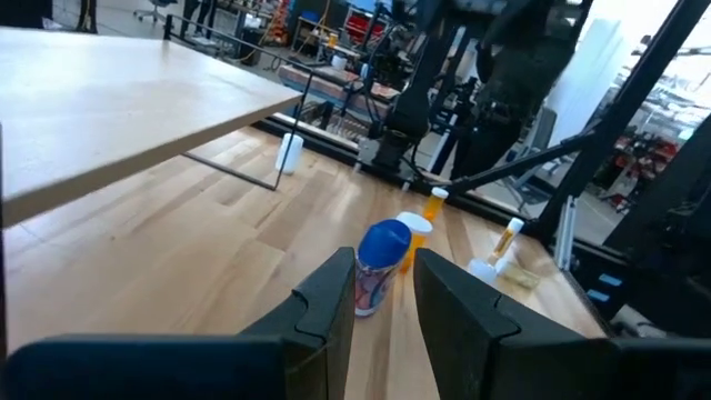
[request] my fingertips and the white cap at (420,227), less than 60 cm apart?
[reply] Yes
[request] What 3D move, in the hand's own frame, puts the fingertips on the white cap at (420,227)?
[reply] 6.4 cm right, 12.0 cm down, 30.4 cm forward
